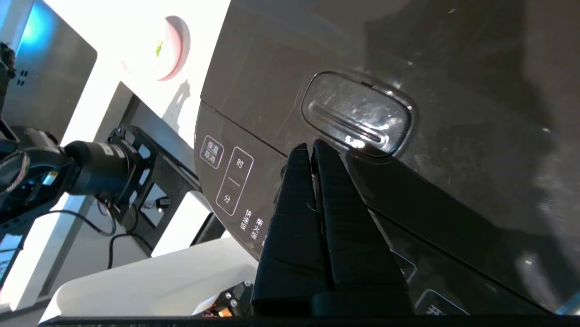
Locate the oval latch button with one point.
(356, 114)
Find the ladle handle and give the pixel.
No ladle handle visible
